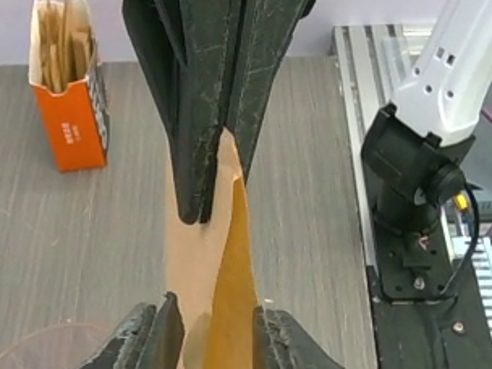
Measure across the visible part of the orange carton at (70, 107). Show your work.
Physical size ≈ 17.8 cm
Endpoints: (51, 1), (82, 168)
Size in the image = sqrt((82 - 51)^2 + (168 - 1)^2) = 170 px
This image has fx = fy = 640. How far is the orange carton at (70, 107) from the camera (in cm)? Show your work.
Depth = focal length * physical size / size in the image = 640 * 17.8 / 170 = 67.0 cm
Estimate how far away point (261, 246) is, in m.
0.653
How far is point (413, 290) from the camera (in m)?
0.606
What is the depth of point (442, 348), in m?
0.579
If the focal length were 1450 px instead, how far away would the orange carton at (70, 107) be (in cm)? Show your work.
Depth = focal length * physical size / size in the image = 1450 * 17.8 / 170 = 151.8 cm
